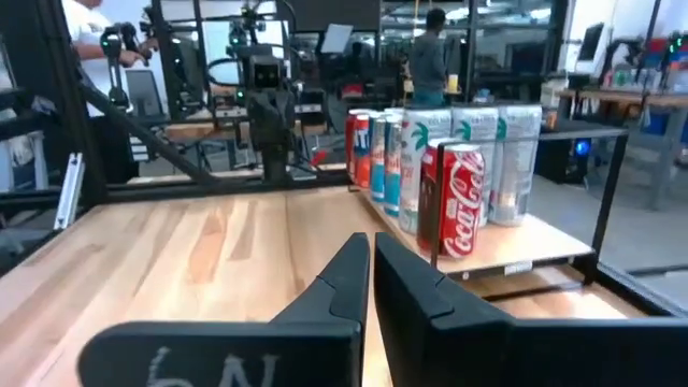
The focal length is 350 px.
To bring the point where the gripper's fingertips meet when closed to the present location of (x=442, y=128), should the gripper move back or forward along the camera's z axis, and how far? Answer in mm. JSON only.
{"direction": "forward", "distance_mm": 283}

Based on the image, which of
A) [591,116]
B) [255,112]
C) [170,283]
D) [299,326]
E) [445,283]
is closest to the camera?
[299,326]

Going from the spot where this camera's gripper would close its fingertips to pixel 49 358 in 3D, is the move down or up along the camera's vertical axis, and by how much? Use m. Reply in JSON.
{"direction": "down", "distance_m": 0.136}

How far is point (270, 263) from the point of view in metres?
0.473

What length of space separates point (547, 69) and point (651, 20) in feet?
3.299

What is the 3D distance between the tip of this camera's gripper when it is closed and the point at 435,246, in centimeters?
28.0

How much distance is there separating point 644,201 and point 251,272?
3384mm

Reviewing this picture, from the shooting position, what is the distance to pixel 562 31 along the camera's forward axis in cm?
398.5

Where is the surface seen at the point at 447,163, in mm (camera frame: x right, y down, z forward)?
(104, -29, 341)

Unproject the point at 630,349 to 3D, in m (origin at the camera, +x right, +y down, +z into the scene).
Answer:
(0.030, 0.016, 0.036)

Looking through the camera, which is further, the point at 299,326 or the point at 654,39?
the point at 654,39

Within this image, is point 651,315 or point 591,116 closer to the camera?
point 651,315

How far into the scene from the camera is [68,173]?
64.9cm

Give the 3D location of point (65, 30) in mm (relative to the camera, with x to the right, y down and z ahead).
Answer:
(-485, -287, 607)

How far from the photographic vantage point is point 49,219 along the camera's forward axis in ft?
2.092

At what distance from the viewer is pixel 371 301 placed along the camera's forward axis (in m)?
0.362

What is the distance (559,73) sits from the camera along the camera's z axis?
395.8 centimetres

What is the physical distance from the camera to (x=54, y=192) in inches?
28.91

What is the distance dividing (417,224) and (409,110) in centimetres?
13.4

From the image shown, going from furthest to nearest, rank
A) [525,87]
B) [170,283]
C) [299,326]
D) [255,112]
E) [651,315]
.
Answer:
[525,87] → [255,112] → [170,283] → [651,315] → [299,326]

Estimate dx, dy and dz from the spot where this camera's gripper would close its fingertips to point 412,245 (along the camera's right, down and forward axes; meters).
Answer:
(0.075, 0.044, 0.310)

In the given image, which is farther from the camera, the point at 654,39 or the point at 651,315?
the point at 654,39

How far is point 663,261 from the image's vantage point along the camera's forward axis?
191.5 centimetres

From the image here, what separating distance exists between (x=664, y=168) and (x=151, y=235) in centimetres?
352.9

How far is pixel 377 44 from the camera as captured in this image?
3.849m

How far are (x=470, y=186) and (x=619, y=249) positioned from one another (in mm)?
2311

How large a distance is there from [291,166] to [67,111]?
1.429 feet
